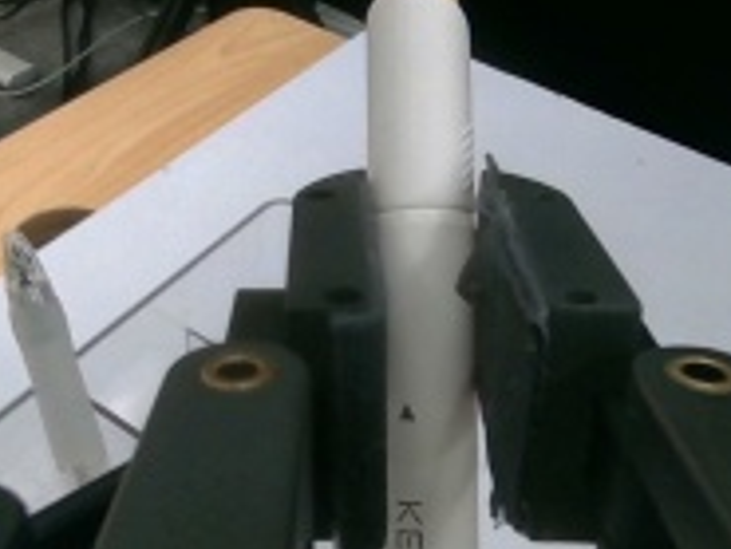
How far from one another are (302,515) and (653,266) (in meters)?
0.363

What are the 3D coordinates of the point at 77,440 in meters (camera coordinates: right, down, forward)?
(-0.065, 0.038, 0.192)

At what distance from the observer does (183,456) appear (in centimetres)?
6.8

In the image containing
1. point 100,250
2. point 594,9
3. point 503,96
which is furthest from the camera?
point 594,9

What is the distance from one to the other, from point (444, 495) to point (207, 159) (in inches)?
13.80

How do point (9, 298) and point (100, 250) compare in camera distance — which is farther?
point (100, 250)

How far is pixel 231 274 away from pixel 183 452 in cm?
17.5

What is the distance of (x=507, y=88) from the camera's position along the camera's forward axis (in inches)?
19.93

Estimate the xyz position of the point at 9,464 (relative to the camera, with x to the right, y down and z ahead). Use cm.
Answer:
(-12.1, 6.5, 28.7)

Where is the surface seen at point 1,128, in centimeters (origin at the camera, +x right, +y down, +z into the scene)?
(-63.1, -25.3, 150.2)

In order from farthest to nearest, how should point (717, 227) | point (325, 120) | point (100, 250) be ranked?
1. point (325, 120)
2. point (717, 227)
3. point (100, 250)

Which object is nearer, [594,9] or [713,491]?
[713,491]

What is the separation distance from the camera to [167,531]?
60 millimetres

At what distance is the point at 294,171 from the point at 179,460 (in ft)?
1.206

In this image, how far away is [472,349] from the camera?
10.3 centimetres

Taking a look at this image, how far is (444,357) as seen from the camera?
3.99 inches

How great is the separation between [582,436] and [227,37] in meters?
0.511

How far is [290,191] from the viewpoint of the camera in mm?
416

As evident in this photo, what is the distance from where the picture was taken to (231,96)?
0.510m

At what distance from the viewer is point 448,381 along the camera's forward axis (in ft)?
0.332

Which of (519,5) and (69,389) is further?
(519,5)

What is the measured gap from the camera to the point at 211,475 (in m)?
0.065

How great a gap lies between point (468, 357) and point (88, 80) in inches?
64.97
